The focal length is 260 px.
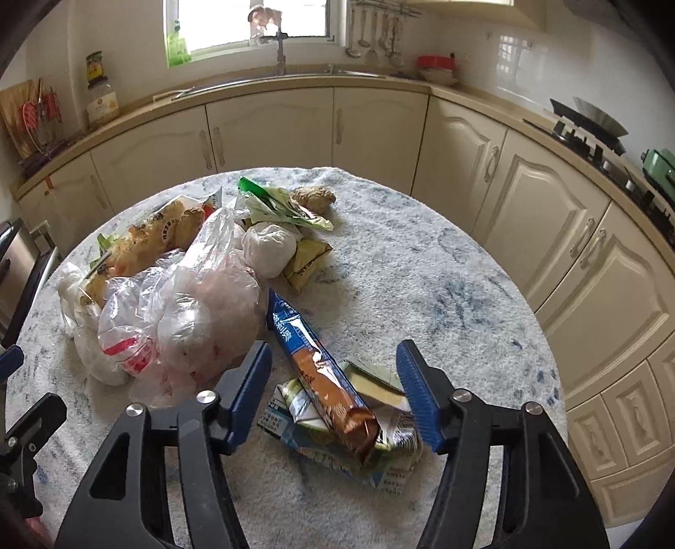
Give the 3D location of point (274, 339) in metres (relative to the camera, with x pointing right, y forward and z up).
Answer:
(-0.037, 0.163, -0.040)

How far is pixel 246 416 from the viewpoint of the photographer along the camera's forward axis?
0.250ft

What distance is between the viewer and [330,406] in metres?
0.10

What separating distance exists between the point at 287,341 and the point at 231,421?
65 millimetres

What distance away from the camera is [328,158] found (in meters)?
0.90

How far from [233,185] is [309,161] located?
0.65m

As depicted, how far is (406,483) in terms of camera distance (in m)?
0.10

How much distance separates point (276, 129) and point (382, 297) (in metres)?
0.78

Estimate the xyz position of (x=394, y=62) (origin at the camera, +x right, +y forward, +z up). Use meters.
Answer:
(0.370, 1.103, 1.253)

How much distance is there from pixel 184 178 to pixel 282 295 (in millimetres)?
785

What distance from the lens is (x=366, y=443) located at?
8.4 cm

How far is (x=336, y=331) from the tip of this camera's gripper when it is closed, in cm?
4.0

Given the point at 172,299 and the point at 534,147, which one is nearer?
the point at 172,299

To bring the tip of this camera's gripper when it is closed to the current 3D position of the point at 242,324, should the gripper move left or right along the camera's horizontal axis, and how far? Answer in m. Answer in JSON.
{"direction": "left", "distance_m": 0.050}

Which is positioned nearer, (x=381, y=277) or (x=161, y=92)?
(x=381, y=277)

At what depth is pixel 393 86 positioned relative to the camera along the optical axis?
29.82 inches

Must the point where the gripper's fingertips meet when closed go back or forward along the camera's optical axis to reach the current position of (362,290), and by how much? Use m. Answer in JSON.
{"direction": "forward", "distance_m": 0.063}

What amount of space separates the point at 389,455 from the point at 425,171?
3.826 feet

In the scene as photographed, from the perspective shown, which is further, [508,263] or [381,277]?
[508,263]

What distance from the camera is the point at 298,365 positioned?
0.12 m

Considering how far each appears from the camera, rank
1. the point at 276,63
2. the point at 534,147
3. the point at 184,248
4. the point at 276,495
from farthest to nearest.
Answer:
the point at 276,63 → the point at 534,147 → the point at 184,248 → the point at 276,495

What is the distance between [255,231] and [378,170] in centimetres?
98.0

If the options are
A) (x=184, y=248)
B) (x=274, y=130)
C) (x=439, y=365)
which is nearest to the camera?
(x=439, y=365)

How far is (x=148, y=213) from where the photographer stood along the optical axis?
0.27 metres

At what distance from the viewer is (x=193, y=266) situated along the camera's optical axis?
126mm

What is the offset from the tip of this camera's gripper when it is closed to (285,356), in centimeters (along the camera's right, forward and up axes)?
(-3.0, 2.6, -1.2)

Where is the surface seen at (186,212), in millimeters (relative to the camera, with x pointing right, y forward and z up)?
(-117, 183, 53)
